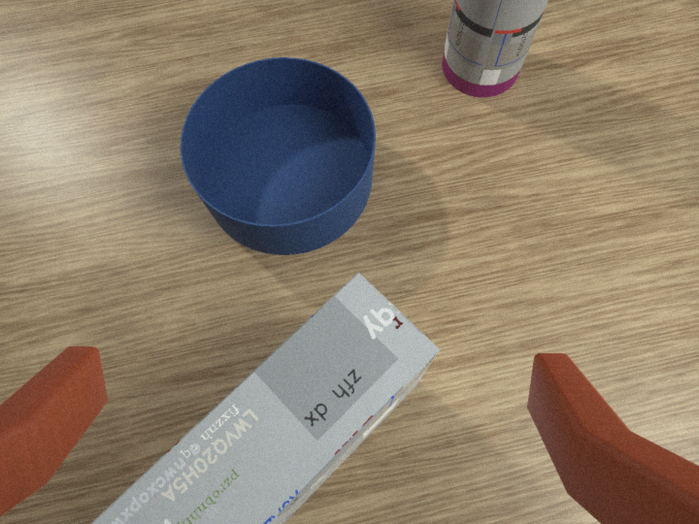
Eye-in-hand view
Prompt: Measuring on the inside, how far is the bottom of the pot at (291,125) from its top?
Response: 4.9 centimetres

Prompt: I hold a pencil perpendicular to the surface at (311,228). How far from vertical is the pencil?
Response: 88°

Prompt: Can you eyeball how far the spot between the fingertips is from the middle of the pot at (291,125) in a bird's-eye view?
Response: 18.9 centimetres

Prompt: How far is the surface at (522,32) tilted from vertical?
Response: 0°

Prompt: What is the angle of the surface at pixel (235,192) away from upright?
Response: 90°

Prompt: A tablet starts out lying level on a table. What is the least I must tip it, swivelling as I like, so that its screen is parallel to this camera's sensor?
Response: 20°

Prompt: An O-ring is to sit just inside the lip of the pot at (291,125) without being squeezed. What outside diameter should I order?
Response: 12.4 centimetres

